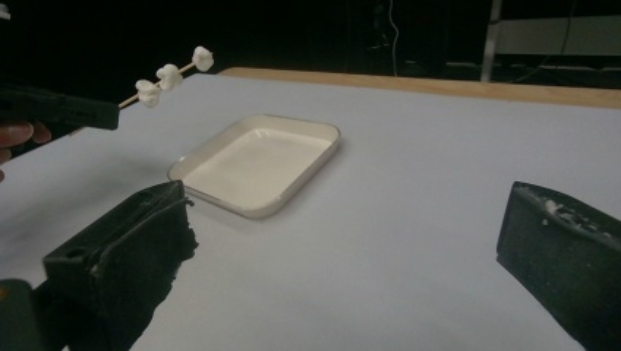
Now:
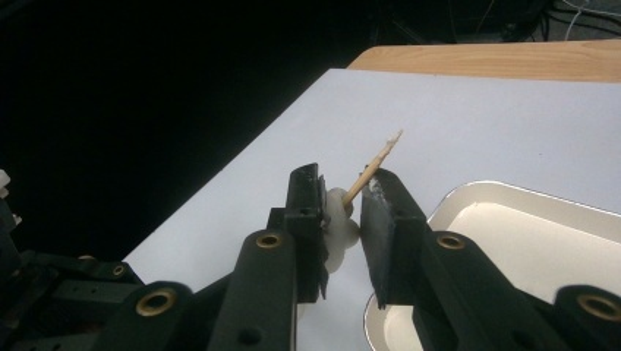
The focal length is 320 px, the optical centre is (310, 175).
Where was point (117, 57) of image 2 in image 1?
out of view
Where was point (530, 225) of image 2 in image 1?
[278, 135]
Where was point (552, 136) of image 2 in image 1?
[306, 104]
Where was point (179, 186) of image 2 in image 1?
hidden
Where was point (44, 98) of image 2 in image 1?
out of view
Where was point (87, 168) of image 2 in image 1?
out of view
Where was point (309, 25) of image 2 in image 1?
hidden
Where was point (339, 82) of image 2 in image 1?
[200, 80]
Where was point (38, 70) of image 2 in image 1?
out of view
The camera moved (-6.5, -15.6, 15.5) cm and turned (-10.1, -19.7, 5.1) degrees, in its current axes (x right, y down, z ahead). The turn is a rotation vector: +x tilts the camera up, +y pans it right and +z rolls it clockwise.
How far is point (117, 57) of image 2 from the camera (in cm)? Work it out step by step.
Same point in image 1: out of view, so can't triangulate
Depth by eye ≈ 75.7 cm
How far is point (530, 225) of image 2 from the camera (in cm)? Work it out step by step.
Same point in image 1: (278, 135)
Lens distortion: small
Corrected for the turn = (278, 135) rotated by (10.1, 19.7, -5.1) degrees = (384, 72)
Shift in y = 72 − 225 = -153 px
Pixels from centre = 72 − 175 = -103 px
Depth = (focal length × move down − pixels from centre × move ahead) ÷ shift = (320 × (-15.6) − (-103) × 15.5) ÷ (-153) = (-4992 − (-1596.5)) ÷ (-153) = -3395.5 ÷ (-153) = 22.2 cm
